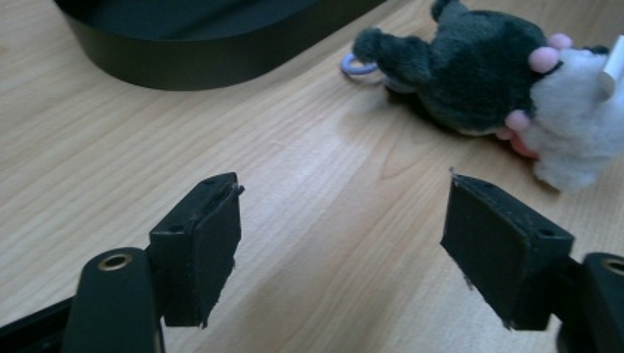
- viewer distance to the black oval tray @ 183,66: 168 mm
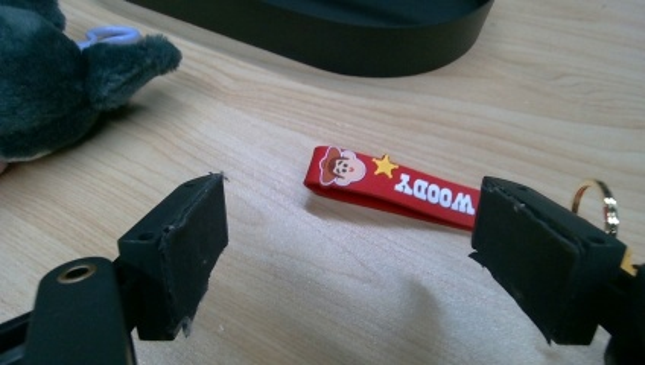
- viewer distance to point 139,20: 207 mm
